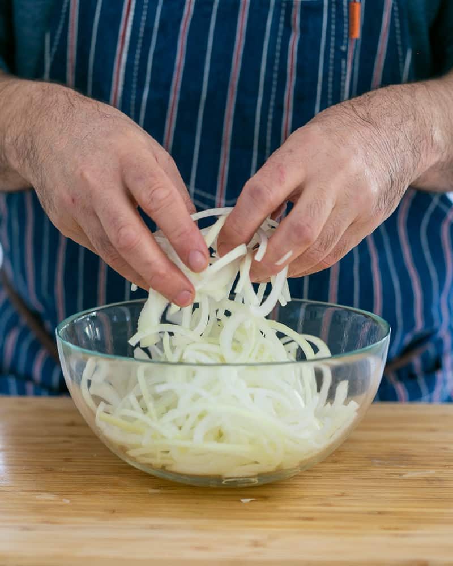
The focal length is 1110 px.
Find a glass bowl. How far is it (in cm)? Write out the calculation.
Location: (272, 433)
Opposite edges: (72, 397), (376, 390)
Size in pixels = √((376 − 72)² + (397 − 390)²) = 304 px
True size ≈ 21.0 cm
Distance = focal length × true size / size in pixels = 1110 × 21.0 / 304 = 76.7 cm
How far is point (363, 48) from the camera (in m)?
1.04
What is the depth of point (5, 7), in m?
1.08
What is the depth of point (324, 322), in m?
0.90
